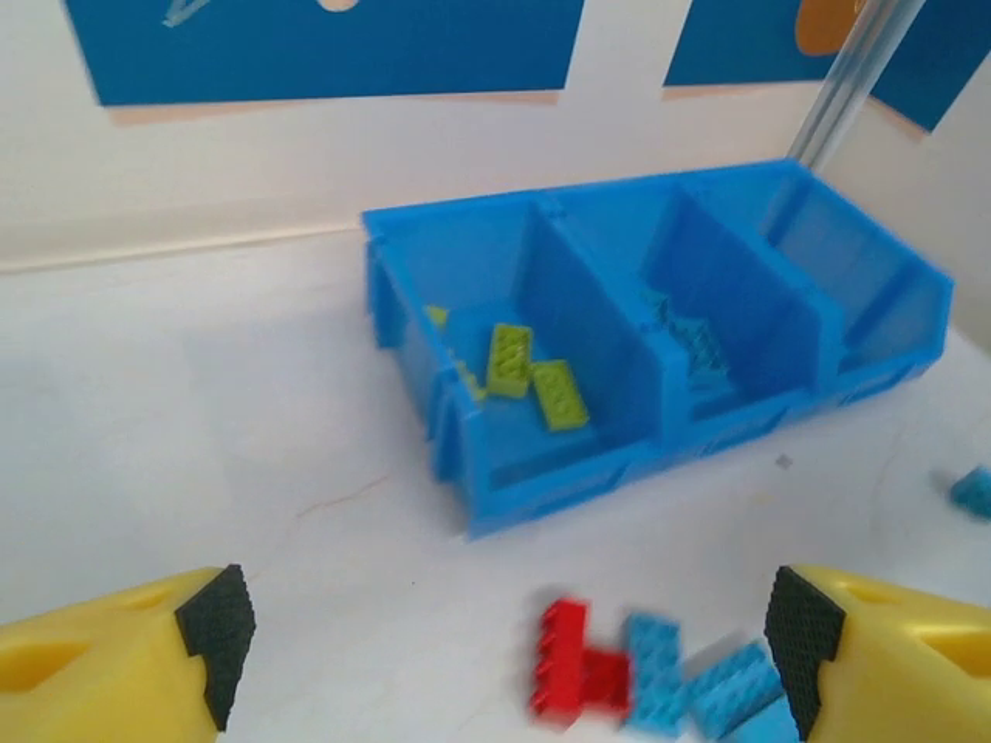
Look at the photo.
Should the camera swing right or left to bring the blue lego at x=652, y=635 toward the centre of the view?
Right.
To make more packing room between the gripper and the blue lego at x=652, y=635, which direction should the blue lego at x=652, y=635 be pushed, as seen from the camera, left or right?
Right.
